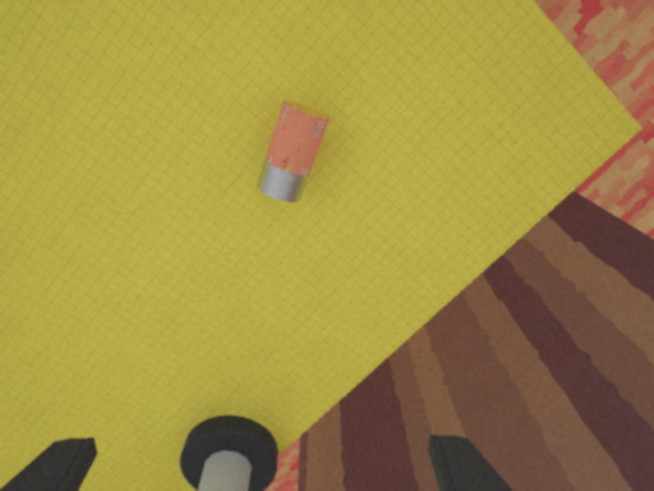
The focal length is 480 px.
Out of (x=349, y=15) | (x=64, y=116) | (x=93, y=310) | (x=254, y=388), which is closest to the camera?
(x=349, y=15)

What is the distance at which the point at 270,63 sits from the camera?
1.065 ft

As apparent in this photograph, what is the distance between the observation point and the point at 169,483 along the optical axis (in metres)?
0.478

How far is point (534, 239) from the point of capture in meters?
0.922

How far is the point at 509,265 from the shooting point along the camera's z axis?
0.935 m

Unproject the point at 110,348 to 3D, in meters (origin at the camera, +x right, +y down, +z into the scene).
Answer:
(-0.186, 0.088, 0.413)

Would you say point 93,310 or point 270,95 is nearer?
point 270,95

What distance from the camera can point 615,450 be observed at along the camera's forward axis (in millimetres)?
557

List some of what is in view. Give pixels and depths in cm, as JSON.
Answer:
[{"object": "battery", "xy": [291, 151], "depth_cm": 31.6}]

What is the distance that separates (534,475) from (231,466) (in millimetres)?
412

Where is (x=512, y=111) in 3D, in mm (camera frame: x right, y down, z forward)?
(131, -94, 340)

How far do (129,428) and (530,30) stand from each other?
0.466 meters

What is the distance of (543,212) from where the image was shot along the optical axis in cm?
37.1

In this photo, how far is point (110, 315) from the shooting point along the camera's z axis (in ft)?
1.313

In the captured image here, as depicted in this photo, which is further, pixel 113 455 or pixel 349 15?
pixel 113 455

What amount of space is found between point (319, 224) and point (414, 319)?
11.7cm

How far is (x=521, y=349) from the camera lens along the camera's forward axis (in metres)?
0.770

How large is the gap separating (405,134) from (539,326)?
1.812ft
